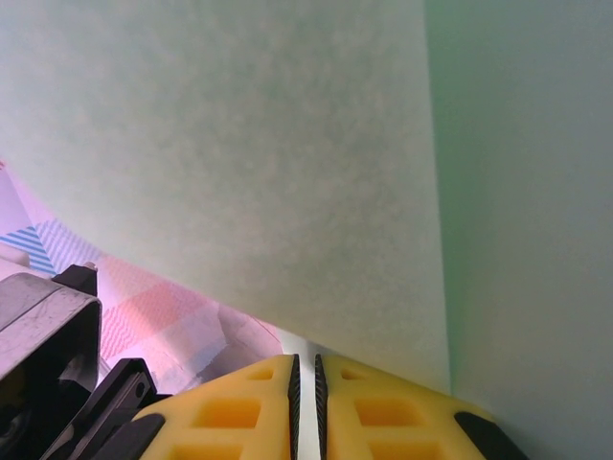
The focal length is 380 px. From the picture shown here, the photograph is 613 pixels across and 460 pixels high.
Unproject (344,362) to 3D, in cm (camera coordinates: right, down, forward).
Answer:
(0.9, 2.9, 8.2)

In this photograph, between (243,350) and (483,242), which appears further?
(243,350)

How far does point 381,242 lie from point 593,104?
1.31 inches

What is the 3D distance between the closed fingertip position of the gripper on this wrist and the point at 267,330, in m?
0.021

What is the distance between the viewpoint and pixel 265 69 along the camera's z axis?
2.42 inches

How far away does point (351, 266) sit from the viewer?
0.069 metres

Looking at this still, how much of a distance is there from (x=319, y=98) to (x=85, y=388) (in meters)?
0.114

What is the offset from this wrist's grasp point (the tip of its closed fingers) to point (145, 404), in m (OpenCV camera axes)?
(-0.070, 0.041, 0.070)

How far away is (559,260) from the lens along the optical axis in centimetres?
4.3

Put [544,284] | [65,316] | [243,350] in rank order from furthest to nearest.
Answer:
[243,350], [65,316], [544,284]

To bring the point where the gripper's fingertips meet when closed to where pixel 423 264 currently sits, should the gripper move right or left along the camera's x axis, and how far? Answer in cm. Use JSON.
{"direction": "right", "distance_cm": 1.7}

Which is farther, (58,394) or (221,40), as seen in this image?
(58,394)

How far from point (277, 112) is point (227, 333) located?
0.298 ft

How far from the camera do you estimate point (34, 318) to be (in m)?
0.089

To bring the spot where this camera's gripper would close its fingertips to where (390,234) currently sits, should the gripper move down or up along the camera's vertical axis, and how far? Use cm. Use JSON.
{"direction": "up", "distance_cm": 3.5}

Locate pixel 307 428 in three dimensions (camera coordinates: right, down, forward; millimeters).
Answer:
(2, 61, 116)

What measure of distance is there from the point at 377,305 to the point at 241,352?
0.075 metres

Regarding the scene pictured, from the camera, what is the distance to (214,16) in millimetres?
60

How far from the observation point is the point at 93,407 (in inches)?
5.48

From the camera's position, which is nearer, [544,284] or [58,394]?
[544,284]

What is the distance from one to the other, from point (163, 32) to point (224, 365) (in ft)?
0.405

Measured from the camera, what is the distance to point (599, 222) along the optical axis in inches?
1.53

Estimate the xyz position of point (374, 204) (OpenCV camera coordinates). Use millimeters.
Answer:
(11, -4, 60)

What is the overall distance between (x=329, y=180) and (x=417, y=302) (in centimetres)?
2.5

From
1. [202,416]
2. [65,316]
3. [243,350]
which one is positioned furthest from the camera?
[243,350]

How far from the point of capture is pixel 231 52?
2.46 inches

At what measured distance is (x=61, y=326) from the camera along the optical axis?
90 mm
